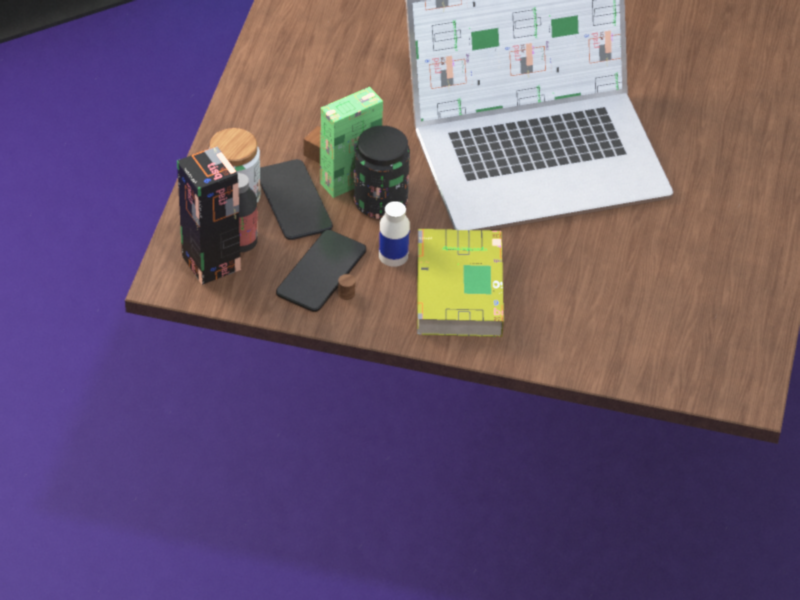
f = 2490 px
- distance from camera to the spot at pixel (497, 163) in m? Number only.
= 3.92
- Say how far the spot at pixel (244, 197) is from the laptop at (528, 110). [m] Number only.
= 0.54
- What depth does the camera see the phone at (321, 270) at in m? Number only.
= 3.76
